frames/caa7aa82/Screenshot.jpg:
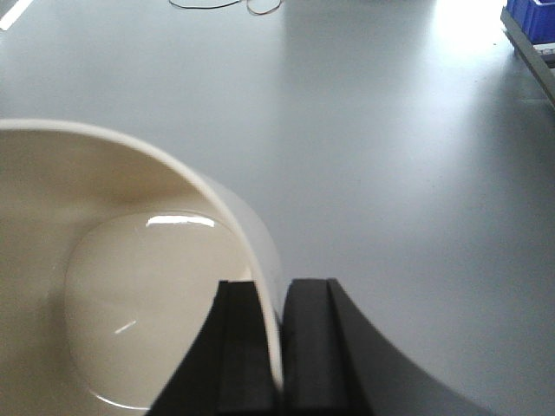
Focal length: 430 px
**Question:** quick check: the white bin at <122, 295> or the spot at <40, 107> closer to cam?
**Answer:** white bin at <122, 295>

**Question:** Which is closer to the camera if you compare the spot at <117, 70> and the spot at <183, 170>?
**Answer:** spot at <183, 170>

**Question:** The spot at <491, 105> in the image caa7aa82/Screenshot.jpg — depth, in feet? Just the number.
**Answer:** 5.6

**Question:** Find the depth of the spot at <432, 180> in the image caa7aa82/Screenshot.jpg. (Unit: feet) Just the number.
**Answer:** 4.7

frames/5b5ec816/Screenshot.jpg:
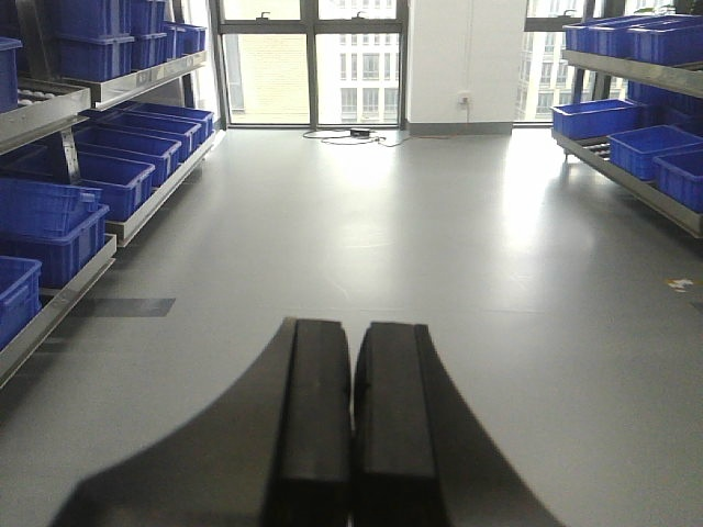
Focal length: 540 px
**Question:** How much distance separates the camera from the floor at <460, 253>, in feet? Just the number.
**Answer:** 7.8

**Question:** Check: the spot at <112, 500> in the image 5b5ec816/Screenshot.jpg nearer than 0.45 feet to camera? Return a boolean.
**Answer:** True

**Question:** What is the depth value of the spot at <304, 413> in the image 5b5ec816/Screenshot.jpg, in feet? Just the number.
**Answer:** 0.3

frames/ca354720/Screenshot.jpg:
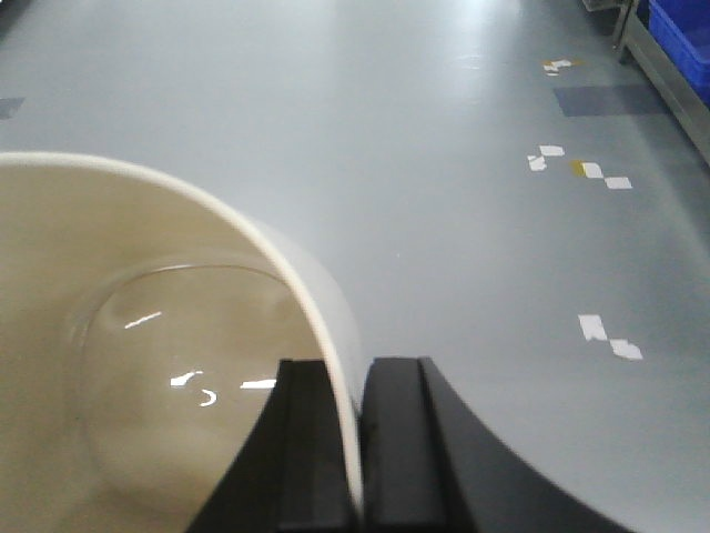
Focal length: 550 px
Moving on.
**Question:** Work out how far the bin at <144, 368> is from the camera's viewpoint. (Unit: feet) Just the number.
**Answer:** 0.7

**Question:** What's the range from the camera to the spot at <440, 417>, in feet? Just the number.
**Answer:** 0.3

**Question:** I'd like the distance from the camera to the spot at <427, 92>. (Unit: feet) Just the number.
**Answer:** 6.4

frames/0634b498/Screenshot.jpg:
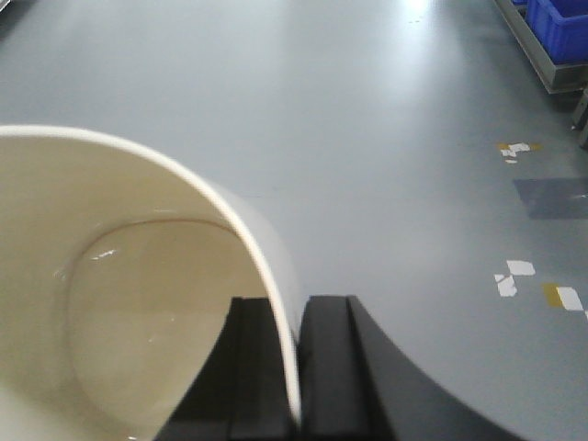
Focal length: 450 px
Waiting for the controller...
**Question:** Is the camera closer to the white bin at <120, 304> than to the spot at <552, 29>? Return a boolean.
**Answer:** True

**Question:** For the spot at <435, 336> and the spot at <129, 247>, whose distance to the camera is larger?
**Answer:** spot at <435, 336>

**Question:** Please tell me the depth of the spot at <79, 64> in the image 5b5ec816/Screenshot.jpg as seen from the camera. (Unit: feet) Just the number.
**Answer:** 6.3

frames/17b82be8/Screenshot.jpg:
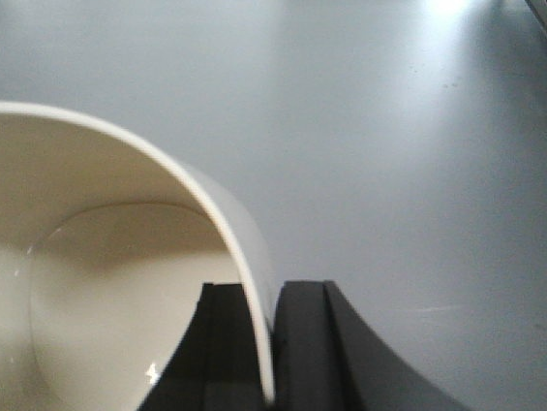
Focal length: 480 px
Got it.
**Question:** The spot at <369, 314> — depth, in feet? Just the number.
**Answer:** 3.8

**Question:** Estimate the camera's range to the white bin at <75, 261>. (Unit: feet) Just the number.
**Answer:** 0.6

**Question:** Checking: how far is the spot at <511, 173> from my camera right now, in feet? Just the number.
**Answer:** 4.6

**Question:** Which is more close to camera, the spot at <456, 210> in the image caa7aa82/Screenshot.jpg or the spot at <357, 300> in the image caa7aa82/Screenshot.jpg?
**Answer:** spot at <357, 300> in the image caa7aa82/Screenshot.jpg

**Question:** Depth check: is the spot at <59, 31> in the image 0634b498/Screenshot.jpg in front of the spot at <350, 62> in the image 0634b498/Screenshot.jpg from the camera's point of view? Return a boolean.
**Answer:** False

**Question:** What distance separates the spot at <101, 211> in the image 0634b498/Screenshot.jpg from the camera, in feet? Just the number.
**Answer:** 0.6

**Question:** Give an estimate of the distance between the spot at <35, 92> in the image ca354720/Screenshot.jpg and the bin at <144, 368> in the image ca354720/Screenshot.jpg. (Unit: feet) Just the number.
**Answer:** 7.7

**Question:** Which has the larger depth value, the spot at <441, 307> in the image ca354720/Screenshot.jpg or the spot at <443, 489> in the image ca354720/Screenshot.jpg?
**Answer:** spot at <441, 307> in the image ca354720/Screenshot.jpg

